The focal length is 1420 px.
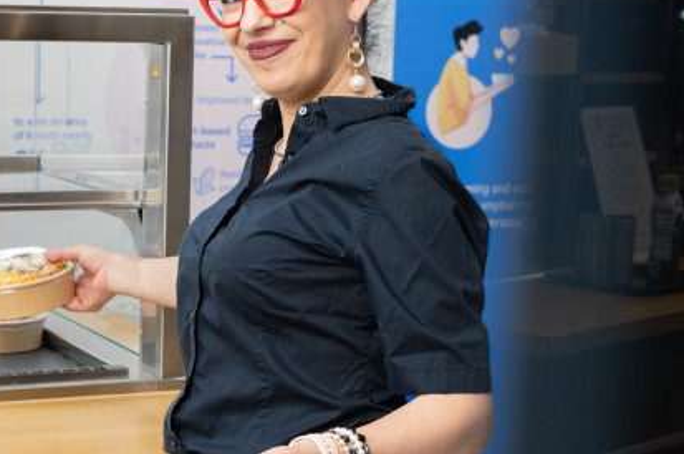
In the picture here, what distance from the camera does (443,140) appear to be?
3727 mm

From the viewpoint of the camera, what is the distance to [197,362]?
182 cm

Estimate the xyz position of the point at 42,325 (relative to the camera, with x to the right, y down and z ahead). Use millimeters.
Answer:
(-612, 201, 2878)

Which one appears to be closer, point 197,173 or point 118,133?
point 118,133

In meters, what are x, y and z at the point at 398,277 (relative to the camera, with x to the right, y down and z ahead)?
(0.06, 0.06, 1.60)

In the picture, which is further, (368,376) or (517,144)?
(368,376)

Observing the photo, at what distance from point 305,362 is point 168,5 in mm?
1774

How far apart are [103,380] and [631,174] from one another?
2448mm

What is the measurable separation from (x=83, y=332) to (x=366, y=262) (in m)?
1.37

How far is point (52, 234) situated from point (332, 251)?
130 centimetres

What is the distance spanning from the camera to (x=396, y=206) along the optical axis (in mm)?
1636

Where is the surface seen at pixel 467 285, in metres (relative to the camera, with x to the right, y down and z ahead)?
(0.14, 0.07, 1.60)

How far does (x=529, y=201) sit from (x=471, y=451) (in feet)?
3.60

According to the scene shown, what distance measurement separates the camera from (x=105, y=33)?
103 inches

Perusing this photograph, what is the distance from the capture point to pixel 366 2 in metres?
1.81

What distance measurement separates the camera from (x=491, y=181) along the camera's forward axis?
73 cm

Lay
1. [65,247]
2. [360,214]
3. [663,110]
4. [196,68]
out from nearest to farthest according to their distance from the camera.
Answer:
[663,110] < [360,214] < [65,247] < [196,68]

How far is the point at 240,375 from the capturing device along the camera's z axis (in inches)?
69.8

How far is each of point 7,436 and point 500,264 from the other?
2115 millimetres

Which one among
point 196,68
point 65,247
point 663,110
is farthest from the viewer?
point 196,68

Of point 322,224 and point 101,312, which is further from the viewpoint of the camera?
point 101,312

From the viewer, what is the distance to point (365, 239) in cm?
165

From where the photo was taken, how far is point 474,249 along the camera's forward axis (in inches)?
66.1
